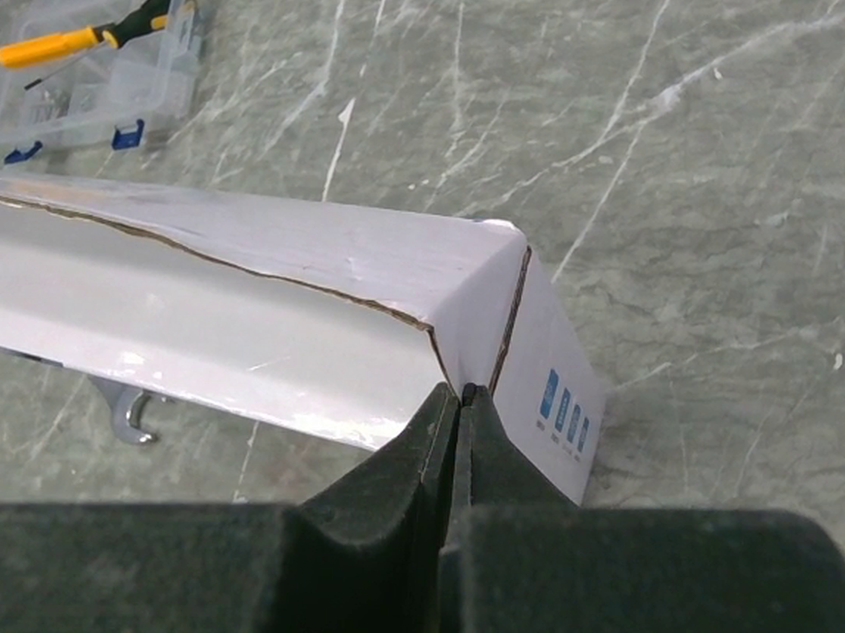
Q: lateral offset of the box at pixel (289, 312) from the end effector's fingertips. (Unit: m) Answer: left: 0.049
